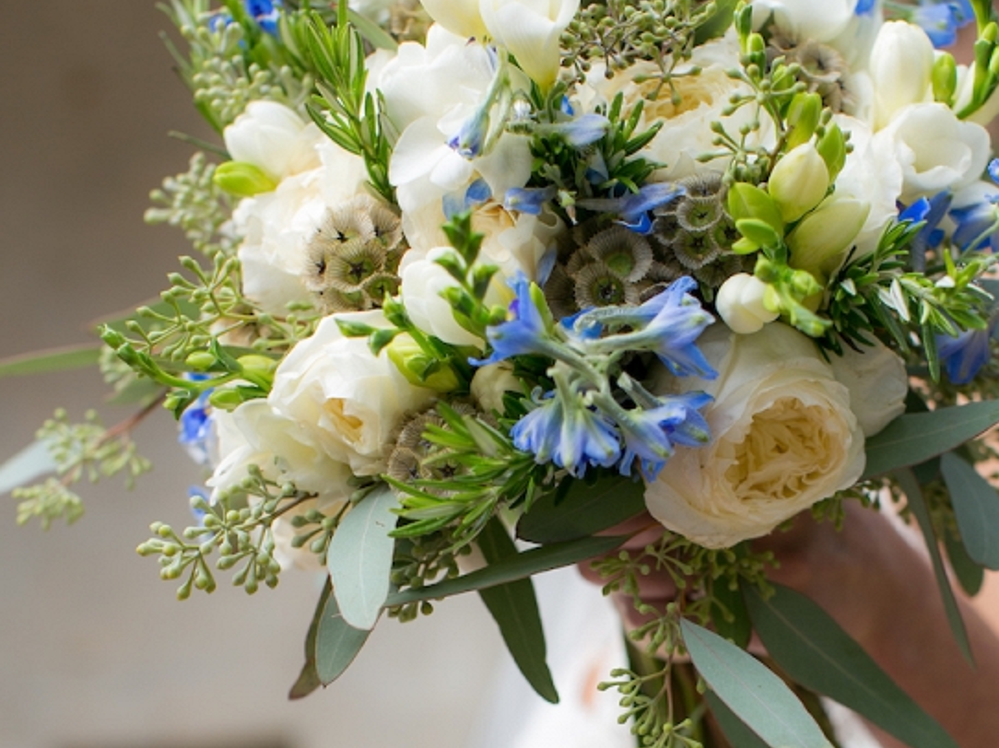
How broad is the cream garden rose seen at (760, 441) (inches)? Leave out the unit.
3.1
Please estimate the real-world length of the green leaf seen at (509, 570), taking its longest visible dimension. Answer in inches. Leave out the unit.
3.4
Depth reading at the cream garden rose seen at (760, 441) (inches)? Leave out the unit.
30.8
